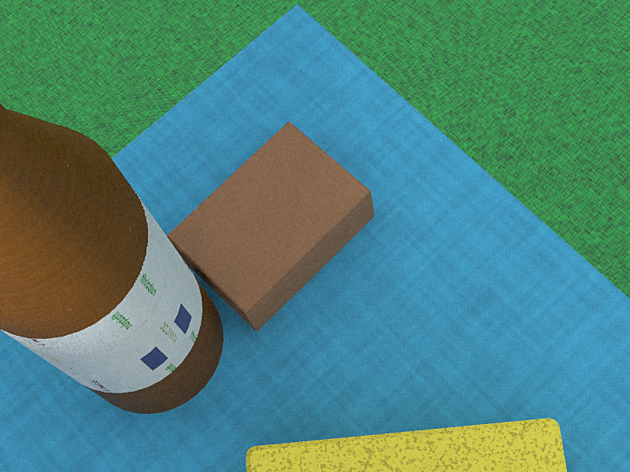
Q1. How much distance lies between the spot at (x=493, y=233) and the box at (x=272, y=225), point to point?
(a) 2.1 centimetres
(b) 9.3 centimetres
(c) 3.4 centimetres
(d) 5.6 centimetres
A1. b

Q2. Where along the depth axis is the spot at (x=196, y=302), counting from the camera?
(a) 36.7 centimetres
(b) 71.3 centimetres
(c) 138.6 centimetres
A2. a

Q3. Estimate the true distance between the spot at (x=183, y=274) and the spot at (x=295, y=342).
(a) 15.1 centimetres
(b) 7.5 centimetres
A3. b

